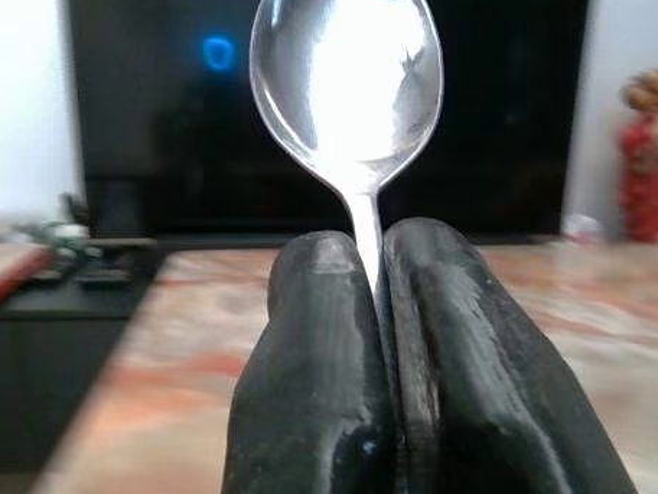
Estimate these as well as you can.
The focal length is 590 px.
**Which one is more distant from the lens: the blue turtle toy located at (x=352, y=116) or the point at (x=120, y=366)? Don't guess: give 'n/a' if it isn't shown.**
n/a

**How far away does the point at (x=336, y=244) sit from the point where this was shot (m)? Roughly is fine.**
0.09

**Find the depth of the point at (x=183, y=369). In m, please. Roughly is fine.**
0.50

